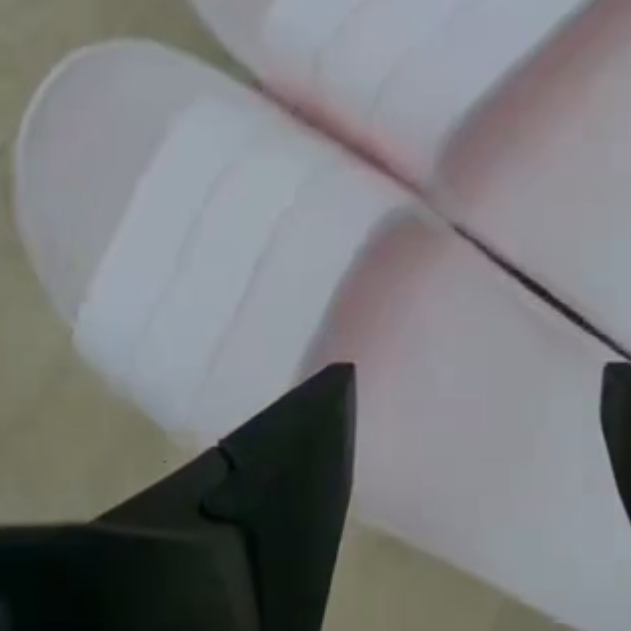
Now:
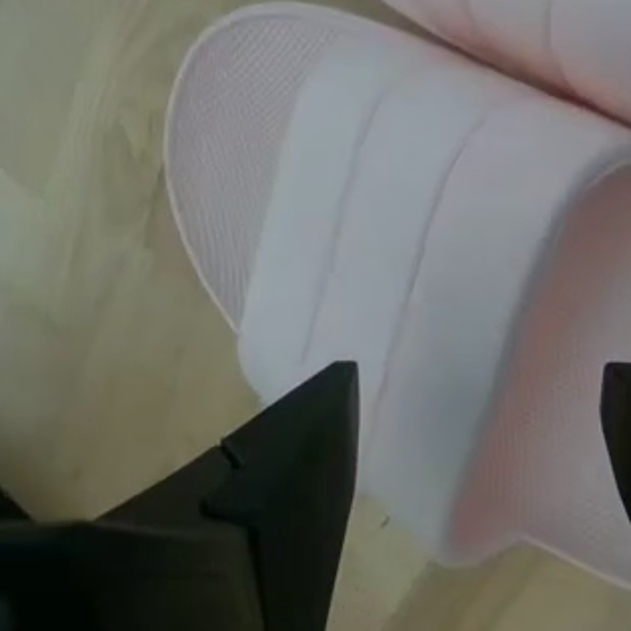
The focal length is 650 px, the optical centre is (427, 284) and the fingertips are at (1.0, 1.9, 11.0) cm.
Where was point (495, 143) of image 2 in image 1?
[321, 195]
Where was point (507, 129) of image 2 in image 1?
[332, 186]
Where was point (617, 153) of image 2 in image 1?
[403, 211]
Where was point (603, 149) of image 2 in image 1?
[395, 207]
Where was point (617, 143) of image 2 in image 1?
[404, 203]
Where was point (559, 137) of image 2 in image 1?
[366, 195]
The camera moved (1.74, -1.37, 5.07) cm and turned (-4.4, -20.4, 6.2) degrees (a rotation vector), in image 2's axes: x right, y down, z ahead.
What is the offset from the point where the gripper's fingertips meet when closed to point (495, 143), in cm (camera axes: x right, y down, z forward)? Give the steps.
Match in image 1: (321, 195)
Lens distortion: small
Corrected for the turn = (321, 195) rotated by (4.4, 20.4, -6.2) degrees = (543, 142)
Disparity in x = 543 - 495 = 48 px
Pixels from centre = 543 - 427 = 116 px
Depth = (focal length × move right - pixels from centre × move ahead) / disparity = (650 × 1.74 - 116 × 5.07) / 48 = (1131 - 588.12) / 48 = 542.88 / 48 = 11.3 cm
Right of the camera = (x - centre x) × depth / focal length = (495 - 427) × 11.3 / 650 = 1.2 cm
Down from the camera = (y - centre y) × depth / focal length = (143 - 284) × 11.3 / 650 = -2.5 cm
Offset = (right, down, depth) - fingertips = (1.2, -2.5, 11.3) - (1.0, 1.9, 11.0) = (0.2, -4.4, 0.3) cm
If I closed now, would that point be between the fingertips? no
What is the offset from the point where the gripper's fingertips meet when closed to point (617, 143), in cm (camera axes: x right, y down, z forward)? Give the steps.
Match in image 1: (404, 203)
Lens distortion: small, but there's too little parallax to triangulate reliably
Depth by eye ≈ 11.8 cm
Right of the camera = (x - centre x) × depth / focal length = (617 - 427) × 11.8 / 650 = 3.4 cm
Down from the camera = (y - centre y) × depth / focal length = (143 - 284) × 11.8 / 650 = -2.6 cm
Offset = (right, down, depth) - fingertips = (3.4, -2.6, 11.8) - (1.0, 1.9, 11.0) = (2.4, -4.5, 0.8) cm
If I closed now, would that point be between the fingertips? no
